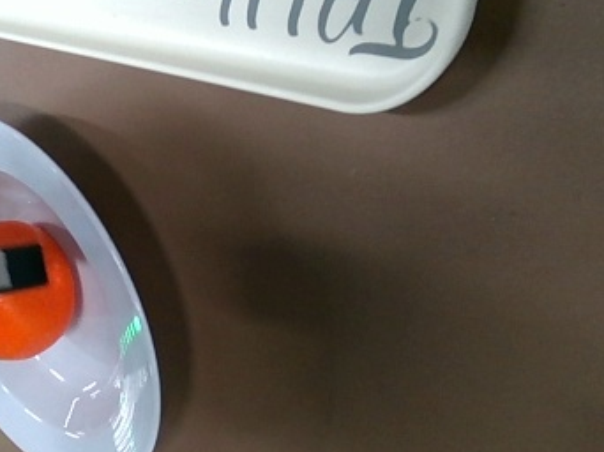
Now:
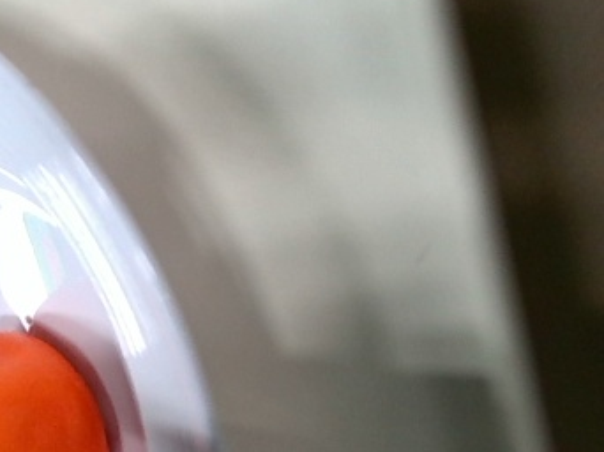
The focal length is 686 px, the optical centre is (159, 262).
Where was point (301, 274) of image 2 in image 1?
out of view
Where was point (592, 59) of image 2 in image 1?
out of view
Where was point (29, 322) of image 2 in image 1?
out of view
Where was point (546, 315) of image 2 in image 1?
out of view
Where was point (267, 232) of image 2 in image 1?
out of view
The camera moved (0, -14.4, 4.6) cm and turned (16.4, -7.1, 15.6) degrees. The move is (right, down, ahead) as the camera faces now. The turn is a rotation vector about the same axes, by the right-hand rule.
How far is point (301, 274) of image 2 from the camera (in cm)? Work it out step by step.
In image 1: out of view, so can't triangulate
Depth by eye ~ 15.4 cm
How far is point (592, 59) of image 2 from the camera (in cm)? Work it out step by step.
In image 1: out of view, so can't triangulate
Depth by eye ~ 10.4 cm
